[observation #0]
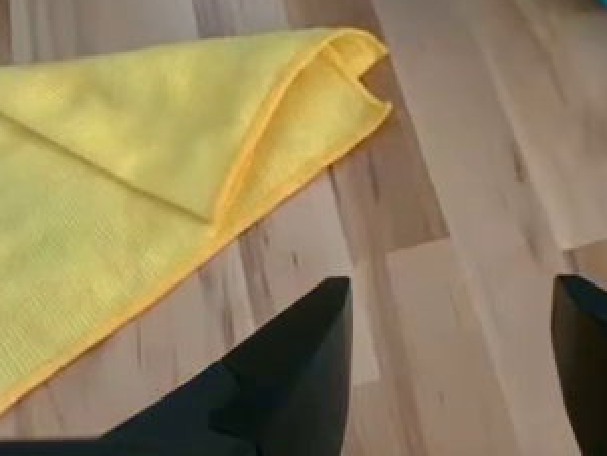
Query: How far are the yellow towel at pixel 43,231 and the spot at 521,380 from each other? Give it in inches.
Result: 8.1 inches
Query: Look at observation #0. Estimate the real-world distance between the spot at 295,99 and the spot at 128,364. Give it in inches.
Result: 5.2 inches
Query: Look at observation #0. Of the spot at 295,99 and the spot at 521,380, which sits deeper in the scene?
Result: The spot at 295,99
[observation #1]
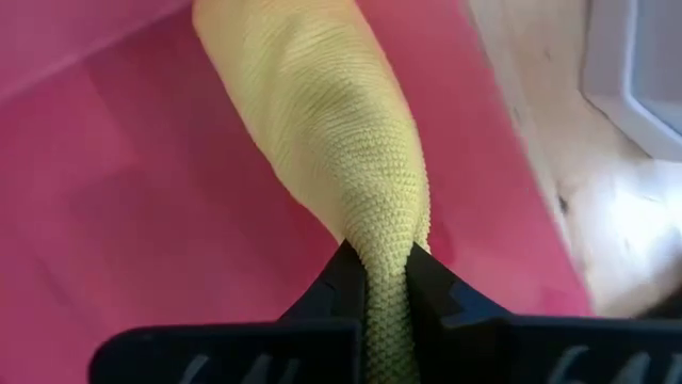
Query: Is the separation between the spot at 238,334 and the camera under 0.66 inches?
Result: No
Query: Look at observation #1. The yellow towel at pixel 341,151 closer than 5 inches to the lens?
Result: Yes
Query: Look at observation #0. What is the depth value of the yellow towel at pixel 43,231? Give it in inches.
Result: 11.5 inches
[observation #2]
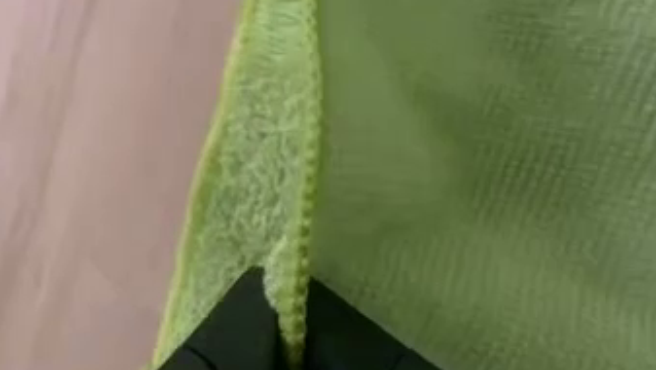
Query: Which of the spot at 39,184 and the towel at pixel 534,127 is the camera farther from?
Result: The spot at 39,184
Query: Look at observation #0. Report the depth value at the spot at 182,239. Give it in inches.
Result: 11.2 inches
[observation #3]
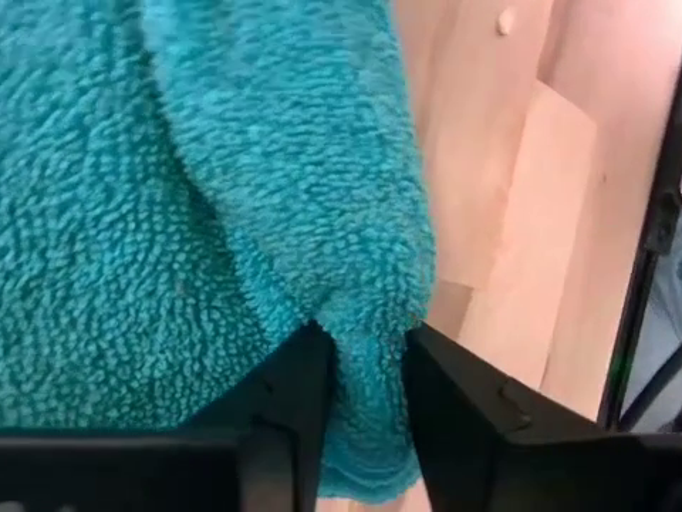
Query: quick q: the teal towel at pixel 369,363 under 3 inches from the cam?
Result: No
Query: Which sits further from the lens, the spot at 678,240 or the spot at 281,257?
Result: The spot at 678,240
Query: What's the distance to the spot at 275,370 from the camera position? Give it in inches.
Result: 2.9 inches
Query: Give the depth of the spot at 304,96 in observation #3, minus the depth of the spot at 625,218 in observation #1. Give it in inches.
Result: -3.9 inches
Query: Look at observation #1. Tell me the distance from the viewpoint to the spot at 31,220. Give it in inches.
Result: 5.3 inches
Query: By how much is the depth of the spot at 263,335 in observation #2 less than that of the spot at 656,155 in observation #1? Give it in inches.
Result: 4.7 inches
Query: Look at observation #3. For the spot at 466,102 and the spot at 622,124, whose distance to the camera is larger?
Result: The spot at 622,124
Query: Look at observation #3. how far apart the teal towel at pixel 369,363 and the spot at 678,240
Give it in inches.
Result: 7.2 inches
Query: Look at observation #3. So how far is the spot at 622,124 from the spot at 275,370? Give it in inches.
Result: 6.2 inches
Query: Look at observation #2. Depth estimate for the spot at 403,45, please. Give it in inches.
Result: 4.7 inches
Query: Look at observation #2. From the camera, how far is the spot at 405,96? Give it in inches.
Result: 4.7 inches
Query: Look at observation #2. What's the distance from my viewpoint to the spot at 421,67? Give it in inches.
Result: 4.7 inches
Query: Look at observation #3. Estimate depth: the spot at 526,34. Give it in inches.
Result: 5.1 inches
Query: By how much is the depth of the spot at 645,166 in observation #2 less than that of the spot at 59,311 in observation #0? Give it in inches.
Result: 6.5 inches
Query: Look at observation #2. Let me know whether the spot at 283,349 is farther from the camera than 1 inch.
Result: Yes
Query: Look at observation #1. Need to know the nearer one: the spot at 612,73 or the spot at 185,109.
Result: The spot at 185,109
